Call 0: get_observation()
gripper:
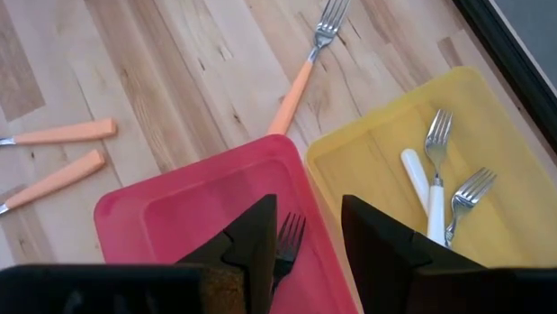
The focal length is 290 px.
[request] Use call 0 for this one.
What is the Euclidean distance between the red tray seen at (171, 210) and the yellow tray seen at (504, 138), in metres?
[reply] 0.370m.
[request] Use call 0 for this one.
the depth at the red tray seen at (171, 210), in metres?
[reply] 0.312m.
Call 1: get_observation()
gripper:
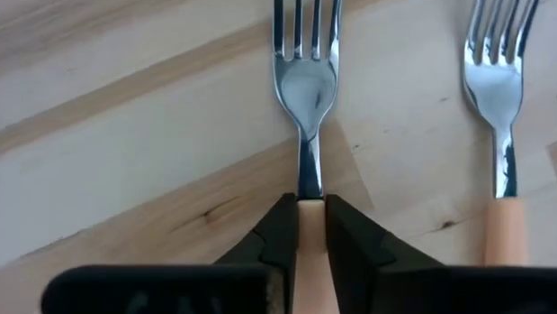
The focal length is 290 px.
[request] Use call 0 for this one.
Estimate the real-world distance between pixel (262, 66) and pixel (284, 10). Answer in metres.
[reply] 0.078m.
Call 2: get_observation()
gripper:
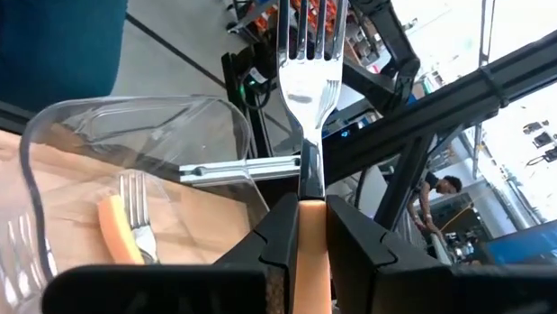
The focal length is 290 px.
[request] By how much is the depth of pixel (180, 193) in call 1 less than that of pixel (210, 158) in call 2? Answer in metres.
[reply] 0.238m.
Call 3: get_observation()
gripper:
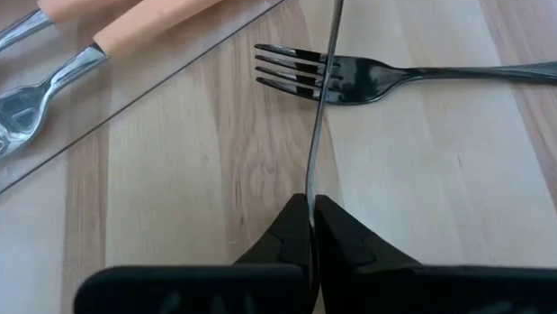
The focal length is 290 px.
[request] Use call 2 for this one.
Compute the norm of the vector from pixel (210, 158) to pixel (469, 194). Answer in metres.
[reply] 4.055m.
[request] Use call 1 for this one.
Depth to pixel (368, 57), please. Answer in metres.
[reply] 0.100m.
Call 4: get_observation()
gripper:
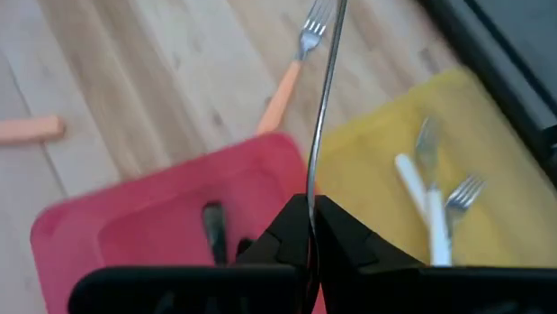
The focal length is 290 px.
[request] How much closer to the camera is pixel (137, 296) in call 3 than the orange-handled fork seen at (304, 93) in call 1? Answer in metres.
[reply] 0.062m.
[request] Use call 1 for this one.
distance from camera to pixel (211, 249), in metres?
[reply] 0.102m.
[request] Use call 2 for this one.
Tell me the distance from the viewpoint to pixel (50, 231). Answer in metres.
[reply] 0.183m.
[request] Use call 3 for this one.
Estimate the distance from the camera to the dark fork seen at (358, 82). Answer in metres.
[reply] 0.123m.
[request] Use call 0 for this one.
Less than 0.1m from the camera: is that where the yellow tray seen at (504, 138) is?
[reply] No.
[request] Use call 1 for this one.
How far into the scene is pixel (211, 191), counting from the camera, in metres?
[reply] 0.100m.
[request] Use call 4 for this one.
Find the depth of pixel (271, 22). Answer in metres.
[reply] 0.327m.
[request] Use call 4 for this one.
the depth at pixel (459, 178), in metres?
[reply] 0.304m.
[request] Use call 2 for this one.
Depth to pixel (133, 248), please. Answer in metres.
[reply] 0.209m.
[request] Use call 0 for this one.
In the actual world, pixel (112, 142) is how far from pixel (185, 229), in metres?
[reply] 0.129m.
